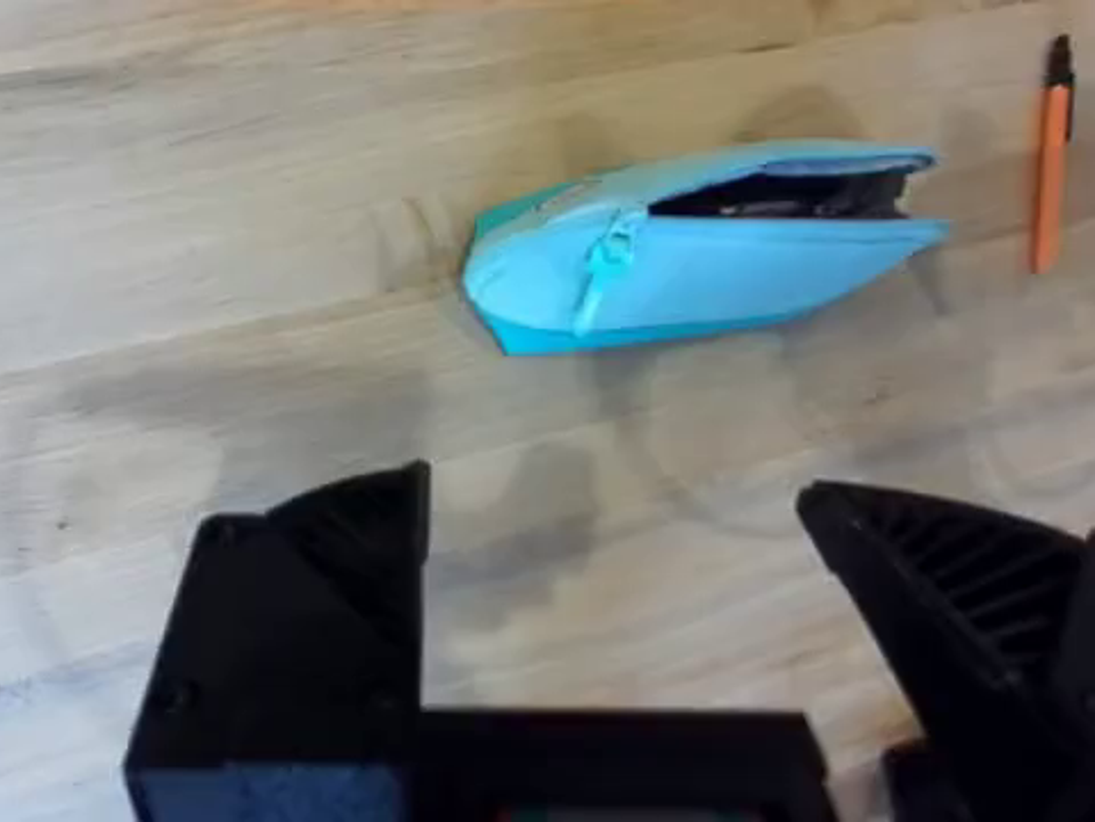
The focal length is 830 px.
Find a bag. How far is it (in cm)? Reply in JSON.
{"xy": [699, 243], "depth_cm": 35.8}
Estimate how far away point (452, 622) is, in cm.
43.0
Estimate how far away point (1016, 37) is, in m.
0.508
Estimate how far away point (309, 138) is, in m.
0.419
